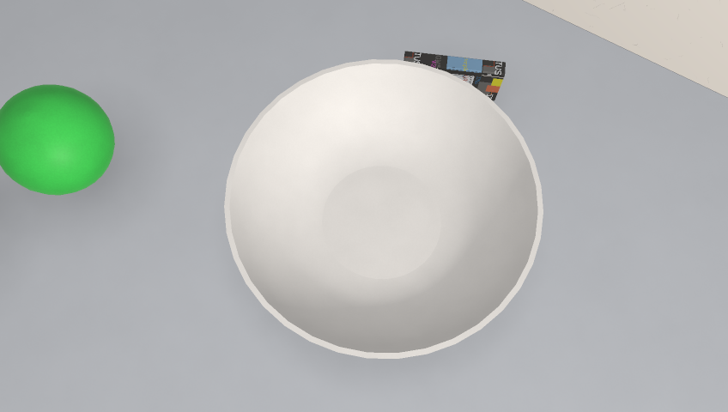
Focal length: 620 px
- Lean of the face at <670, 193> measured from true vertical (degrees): 90°
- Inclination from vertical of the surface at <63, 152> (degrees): 40°
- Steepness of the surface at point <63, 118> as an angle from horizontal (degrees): 35°
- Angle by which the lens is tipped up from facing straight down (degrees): 20°
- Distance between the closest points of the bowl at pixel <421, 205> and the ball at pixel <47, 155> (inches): 3.2 in
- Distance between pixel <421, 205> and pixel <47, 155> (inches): 8.7 in
